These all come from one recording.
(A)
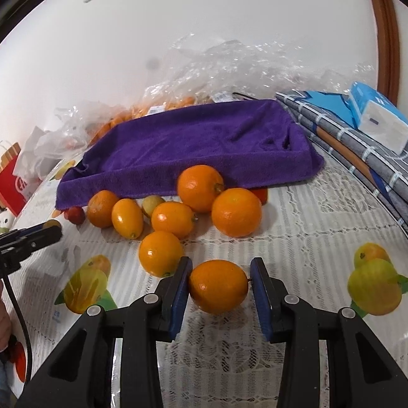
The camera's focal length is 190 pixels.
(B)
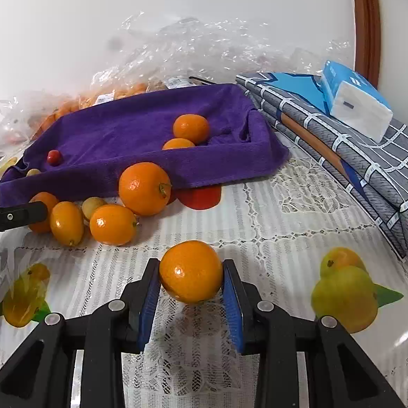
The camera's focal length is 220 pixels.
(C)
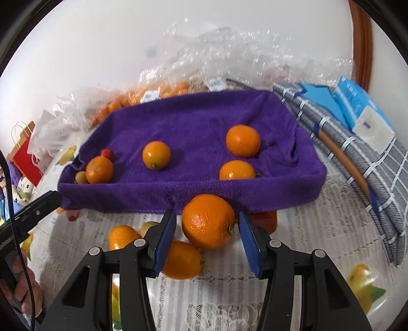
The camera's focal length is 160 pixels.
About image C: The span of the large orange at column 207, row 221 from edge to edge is 3.9 cm.
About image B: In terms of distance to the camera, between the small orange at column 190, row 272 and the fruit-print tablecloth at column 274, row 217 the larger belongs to the fruit-print tablecloth.
